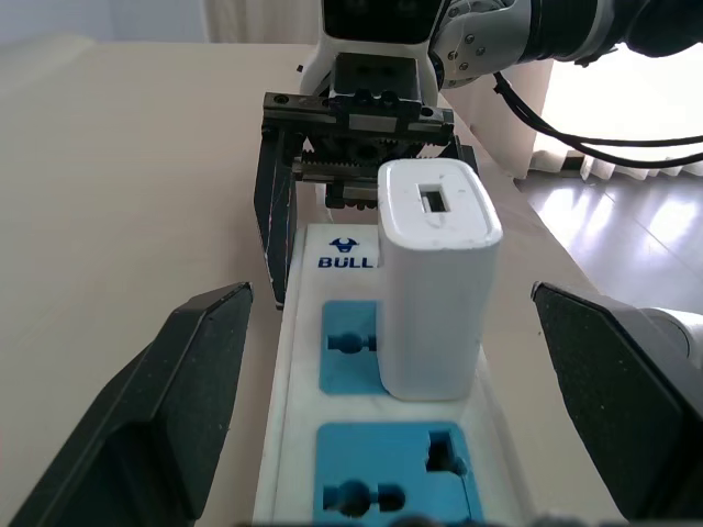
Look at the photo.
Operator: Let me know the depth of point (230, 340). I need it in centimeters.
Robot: 9 centimeters
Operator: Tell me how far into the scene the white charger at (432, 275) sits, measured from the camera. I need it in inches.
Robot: 3 inches
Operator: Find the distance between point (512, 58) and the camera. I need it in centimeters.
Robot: 26 centimeters
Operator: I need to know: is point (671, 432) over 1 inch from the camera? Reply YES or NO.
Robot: YES
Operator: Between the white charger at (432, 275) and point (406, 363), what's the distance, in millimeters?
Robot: 26 millimeters
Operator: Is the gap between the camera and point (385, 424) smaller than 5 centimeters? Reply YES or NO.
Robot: NO
